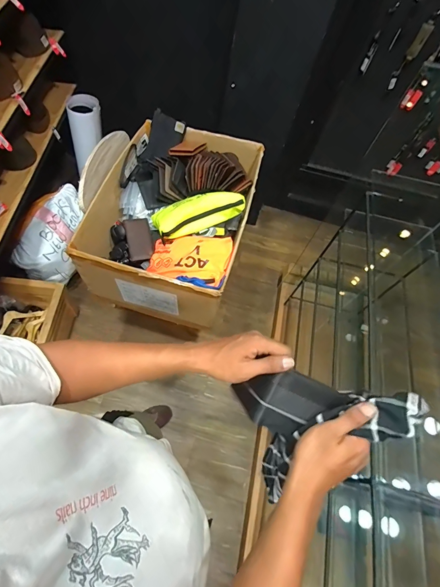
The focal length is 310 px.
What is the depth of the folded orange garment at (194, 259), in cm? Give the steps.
Opposite edges: (149, 262), (230, 262)
True size ≈ 25.1 cm
Apparent size = 230 - 149 = 81 px
Distance = focal length × true size / apparent size = 310 × 25.1 / 81 = 96.1 cm
